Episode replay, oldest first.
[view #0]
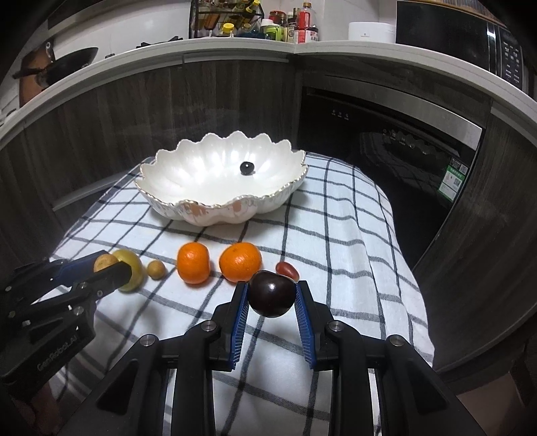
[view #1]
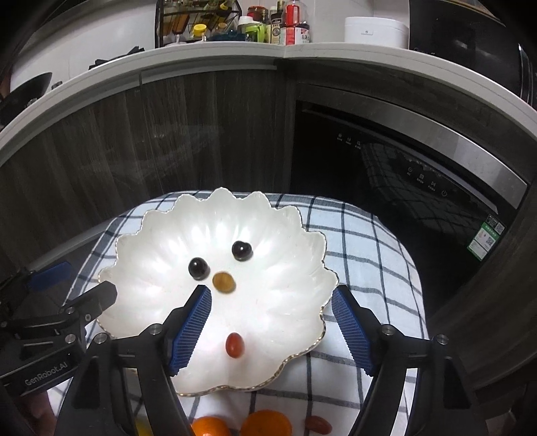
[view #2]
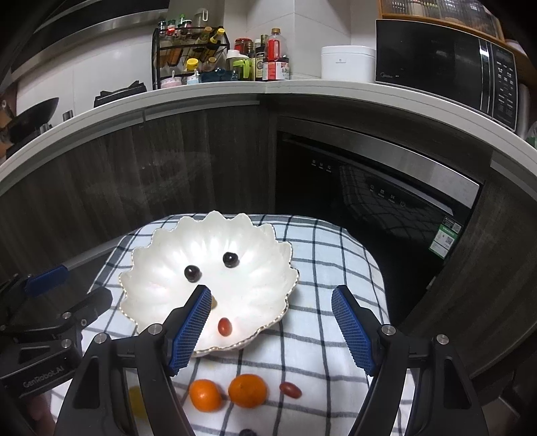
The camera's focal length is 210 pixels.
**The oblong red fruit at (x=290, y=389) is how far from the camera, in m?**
approx. 0.195 metres

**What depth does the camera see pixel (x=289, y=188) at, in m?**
approx. 0.694 metres

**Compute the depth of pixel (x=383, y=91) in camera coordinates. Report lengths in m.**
approx. 0.281 metres

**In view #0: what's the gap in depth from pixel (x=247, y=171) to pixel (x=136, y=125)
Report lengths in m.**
approx. 0.078 metres

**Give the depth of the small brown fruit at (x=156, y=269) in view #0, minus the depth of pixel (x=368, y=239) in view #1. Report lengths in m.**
-0.118 metres

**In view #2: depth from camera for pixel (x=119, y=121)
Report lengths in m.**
approx. 0.365 metres

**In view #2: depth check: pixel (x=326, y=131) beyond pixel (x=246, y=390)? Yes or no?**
yes

